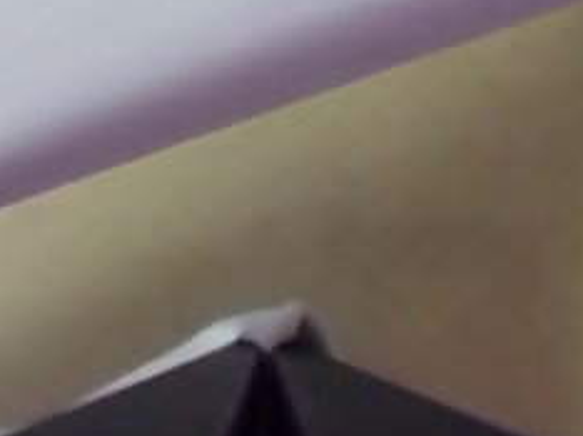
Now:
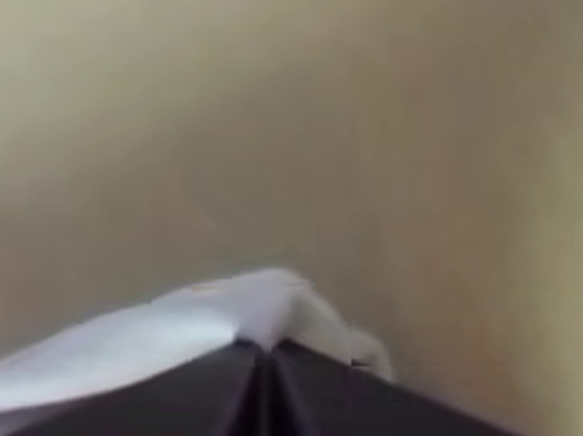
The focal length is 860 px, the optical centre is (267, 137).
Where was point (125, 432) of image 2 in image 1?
on the gripper
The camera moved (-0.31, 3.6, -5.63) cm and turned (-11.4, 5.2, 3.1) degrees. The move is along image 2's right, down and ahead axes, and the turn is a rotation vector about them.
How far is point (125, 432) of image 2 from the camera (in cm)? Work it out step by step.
In image 1: it moves with the camera, so can't triangulate
Depth ≈ 6.7 cm
